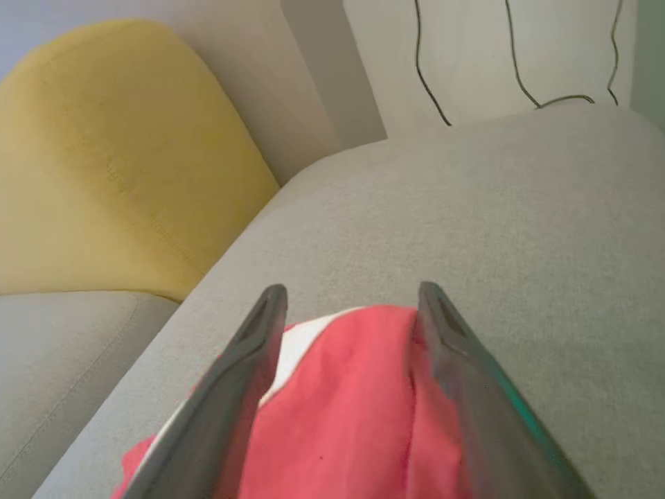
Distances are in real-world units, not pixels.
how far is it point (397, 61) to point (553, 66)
27.8 cm.
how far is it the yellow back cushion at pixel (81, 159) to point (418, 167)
44.9 cm.
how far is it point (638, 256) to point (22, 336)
86.1 cm.
